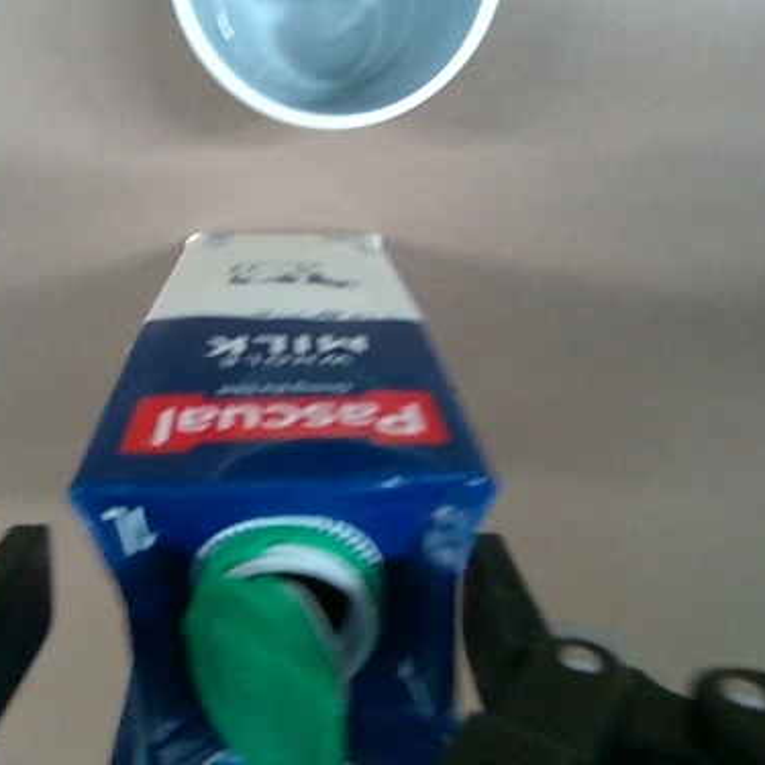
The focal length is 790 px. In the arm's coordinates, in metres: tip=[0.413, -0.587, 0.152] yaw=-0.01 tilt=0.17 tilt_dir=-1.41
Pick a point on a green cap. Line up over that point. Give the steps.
Green cap: at (270, 635)
Going straight down, the gripper lands at: (256, 583)
Offset right in the image ≈ 0.004 m
Offset up in the image ≈ 0.022 m (measured parallel to the ground, though from here the point appears below the landing spot)
Image right, in the arm's axes = (cos(yaw), sin(yaw)) = (cos(-0.01), sin(-0.01)) = (1.000, -0.010)
Image up, in the arm's axes = (-sin(yaw), cos(yaw)) = (0.010, 1.000)
Move = offset right · image right + offset up · image up = 0.004 · (1.000, -0.010) + 0.022 · (0.010, 1.000) = (0.004, 0.022) m
Target = tip + move = (0.413, -0.587) + (0.004, 0.022) = (0.417, -0.565) m
Length of the move = √(0.004² + 0.022²) = 0.022 m
Already lined up (within 0.02 m)? 0.022 ≥ 0.02, so no
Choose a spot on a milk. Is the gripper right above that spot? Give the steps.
Milk: at (284, 460)
Going straight down, the gripper lands at: (256, 583)
Offset right in the image ≈ 0.007 m
Offset up in the image ≈ 0.039 m
Image right, in the arm's axes = (cos(yaw), sin(yaw)) = (cos(-0.01), sin(-0.01)) = (1.000, -0.010)
Image up, in the arm's axes = (-sin(yaw), cos(yaw)) = (0.010, 1.000)
Move = offset right · image right + offset up · image up = 0.007 · (1.000, -0.010) + 0.039 · (0.010, 1.000) = (0.007, 0.039) m
Target = tip + move = (0.413, -0.587) + (0.007, 0.039) = (0.420, -0.548) m
Length of the move = √(0.007² + 0.039²) = 0.040 m
Lined up (within 0.02 m)? 0.040 ≥ 0.02, so no
